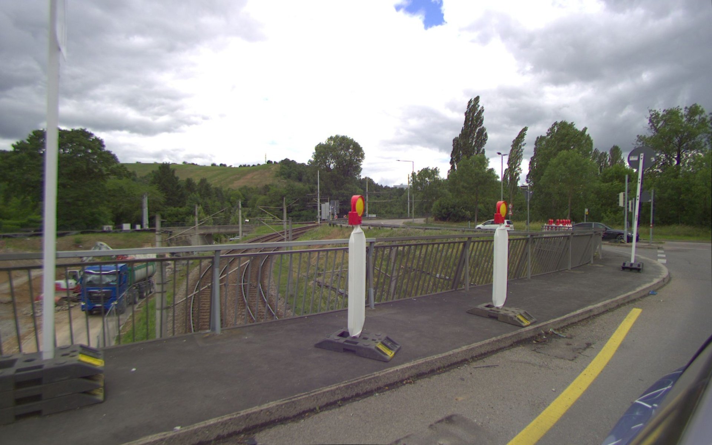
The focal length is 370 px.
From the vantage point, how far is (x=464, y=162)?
49338 millimetres

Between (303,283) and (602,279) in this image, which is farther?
(303,283)

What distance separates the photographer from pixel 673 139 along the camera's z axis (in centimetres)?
4560

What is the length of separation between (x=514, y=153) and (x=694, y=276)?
6194 cm

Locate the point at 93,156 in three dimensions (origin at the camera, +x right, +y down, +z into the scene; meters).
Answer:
(-47.20, -10.81, 67.34)

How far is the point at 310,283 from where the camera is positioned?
2921 cm

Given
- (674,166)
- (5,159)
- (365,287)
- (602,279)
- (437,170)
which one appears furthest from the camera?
(5,159)

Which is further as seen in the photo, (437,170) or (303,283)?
(437,170)

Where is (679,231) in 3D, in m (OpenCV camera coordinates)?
(36.88, 1.44, 41.38)

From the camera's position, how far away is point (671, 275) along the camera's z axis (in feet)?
29.8

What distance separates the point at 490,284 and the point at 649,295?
11.9 m

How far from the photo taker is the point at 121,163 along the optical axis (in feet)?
258

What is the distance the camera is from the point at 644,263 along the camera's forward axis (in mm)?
10672

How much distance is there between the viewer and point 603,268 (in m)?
9.48

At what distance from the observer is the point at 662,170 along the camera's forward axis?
49348 mm

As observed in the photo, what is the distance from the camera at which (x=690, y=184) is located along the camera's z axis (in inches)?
1639

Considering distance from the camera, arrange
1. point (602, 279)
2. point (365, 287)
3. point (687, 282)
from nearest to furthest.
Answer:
1. point (602, 279)
2. point (687, 282)
3. point (365, 287)

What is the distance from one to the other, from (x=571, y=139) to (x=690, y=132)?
2130cm

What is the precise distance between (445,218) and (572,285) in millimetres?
63330

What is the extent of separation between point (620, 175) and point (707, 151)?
2022 cm

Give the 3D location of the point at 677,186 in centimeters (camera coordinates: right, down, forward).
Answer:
(3802, -358, 4288)

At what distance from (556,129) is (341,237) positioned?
4916cm

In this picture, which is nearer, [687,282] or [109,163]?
[687,282]
